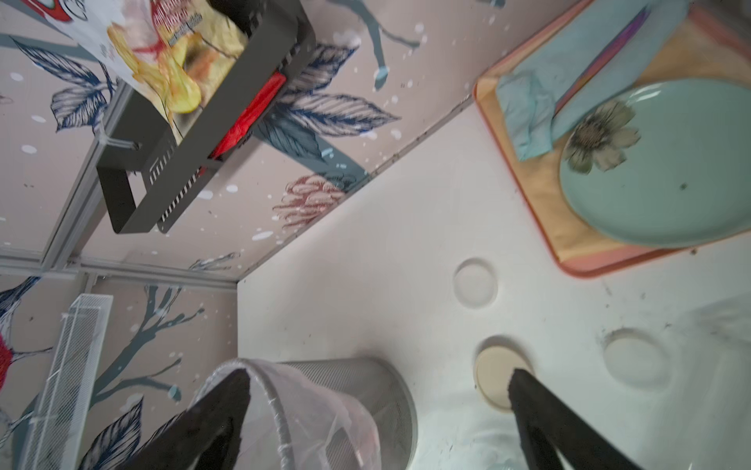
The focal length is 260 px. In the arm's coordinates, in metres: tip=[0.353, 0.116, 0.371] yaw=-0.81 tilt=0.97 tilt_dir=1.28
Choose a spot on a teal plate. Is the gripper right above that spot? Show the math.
Teal plate: at (671, 198)
Where the gripper would land: (528, 345)
Offset right in the image ≈ 0.176 m
Offset up in the image ≈ 0.158 m
Image right, in the arm's axes = (cos(yaw), sin(yaw)) = (cos(-0.81), sin(-0.81)) = (0.689, -0.724)
Image up, in the arm's axes = (-sin(yaw), cos(yaw)) = (0.724, 0.689)
Move = offset right · image right + offset up · image up = 0.176 · (0.689, -0.724) + 0.158 · (0.724, 0.689) = (0.236, -0.019) m
Goal = tip + move = (0.353, 0.116) + (0.236, -0.019) = (0.589, 0.097) m
Length of the move = √(0.236² + (-0.019)²) = 0.237 m
Lined up (within 0.02 m)? 0.237 ≥ 0.02, so no
